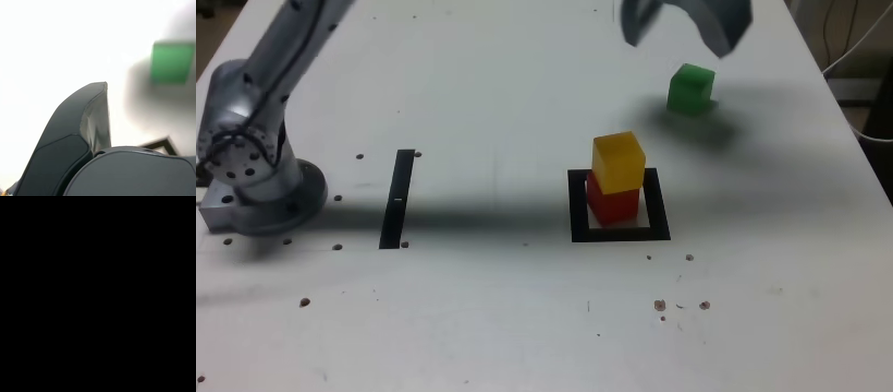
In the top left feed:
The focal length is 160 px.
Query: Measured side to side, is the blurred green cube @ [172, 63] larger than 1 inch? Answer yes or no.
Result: yes
